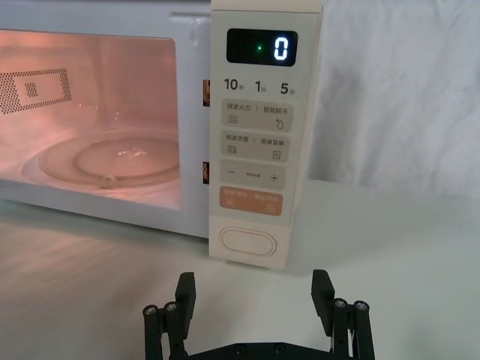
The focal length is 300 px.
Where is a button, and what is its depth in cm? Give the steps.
Pixel: (250, 241)
Edge pixels: (219, 236), (276, 246)
Span in the image = √((276 − 219)² + (246 − 236)²) = 58 px
Physical span ≈ 5.7 cm
Distance from the camera = focal length × physical span / span in the image = 300 × 5.7 / 58 = 29.5 cm
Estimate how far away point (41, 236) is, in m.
0.34
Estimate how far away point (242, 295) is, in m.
0.28
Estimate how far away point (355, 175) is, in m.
0.61
